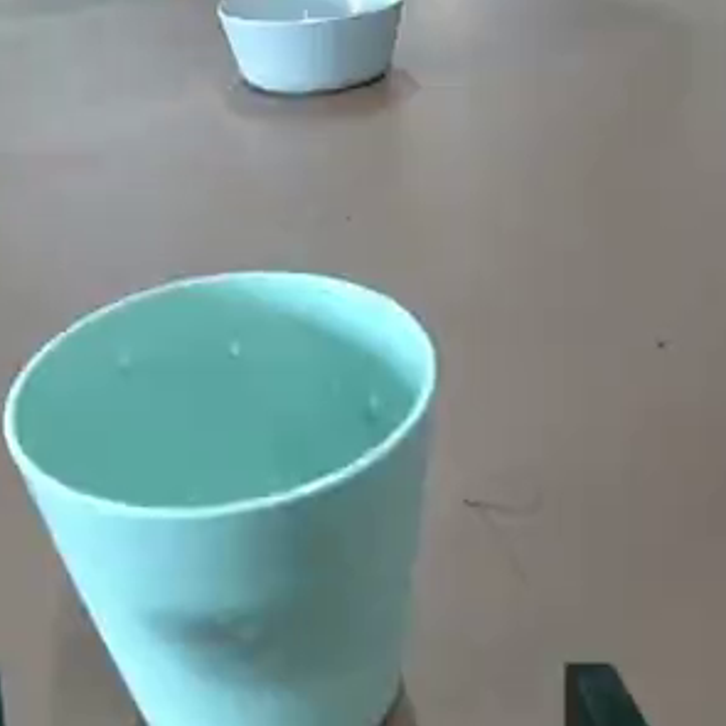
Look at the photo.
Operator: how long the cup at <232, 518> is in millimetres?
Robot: 101
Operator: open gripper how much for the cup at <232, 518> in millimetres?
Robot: 66
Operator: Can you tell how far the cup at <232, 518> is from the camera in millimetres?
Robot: 140
